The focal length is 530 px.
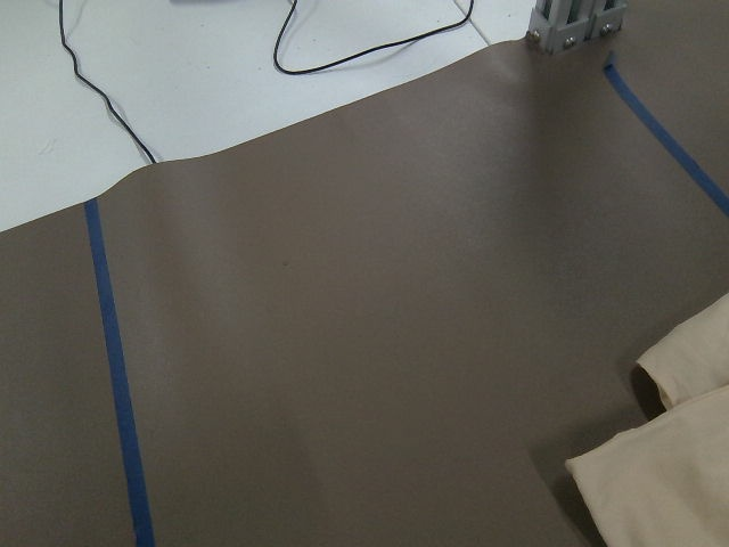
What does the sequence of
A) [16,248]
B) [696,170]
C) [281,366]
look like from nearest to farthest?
[281,366], [696,170], [16,248]

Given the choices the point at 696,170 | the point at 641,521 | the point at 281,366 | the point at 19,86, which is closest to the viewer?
the point at 641,521

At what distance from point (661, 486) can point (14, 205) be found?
1.980 feet

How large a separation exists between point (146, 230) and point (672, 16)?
1.456 ft

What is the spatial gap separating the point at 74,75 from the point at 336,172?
43.3cm

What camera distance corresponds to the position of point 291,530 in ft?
0.909

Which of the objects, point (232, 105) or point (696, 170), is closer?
point (696, 170)

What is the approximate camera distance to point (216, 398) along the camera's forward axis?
315 millimetres

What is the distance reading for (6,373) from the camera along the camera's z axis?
337 millimetres

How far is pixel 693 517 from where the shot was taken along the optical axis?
10.28 inches

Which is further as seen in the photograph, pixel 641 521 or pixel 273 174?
pixel 273 174

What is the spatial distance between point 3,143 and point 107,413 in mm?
431

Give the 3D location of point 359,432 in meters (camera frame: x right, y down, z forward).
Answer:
(-0.003, 0.087, 0.297)

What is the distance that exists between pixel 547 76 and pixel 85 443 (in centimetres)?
40.6

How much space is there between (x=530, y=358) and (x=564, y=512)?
82 mm

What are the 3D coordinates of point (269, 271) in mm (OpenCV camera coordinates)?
(-64, -3, 352)

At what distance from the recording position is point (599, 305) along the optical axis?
317 millimetres

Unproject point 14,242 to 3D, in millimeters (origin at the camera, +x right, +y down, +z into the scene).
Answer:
(-257, -25, 386)

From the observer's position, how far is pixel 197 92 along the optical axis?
587mm

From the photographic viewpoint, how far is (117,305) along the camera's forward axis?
35.2cm

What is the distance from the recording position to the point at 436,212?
14.20 inches

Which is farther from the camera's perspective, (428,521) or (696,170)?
(696,170)

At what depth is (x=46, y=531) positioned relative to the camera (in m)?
0.289
